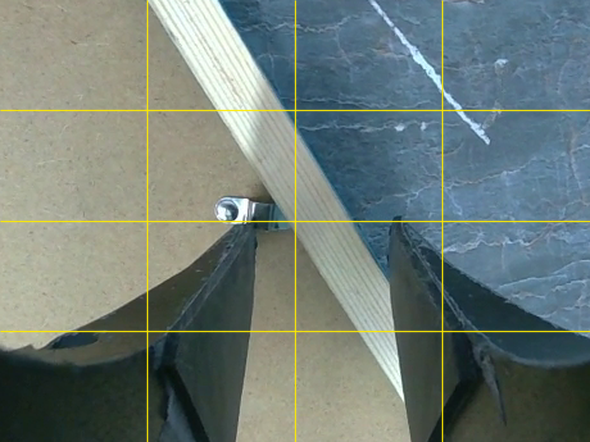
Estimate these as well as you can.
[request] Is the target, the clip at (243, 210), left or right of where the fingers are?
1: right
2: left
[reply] 2: left
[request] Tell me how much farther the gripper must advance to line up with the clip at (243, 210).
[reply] 7 mm
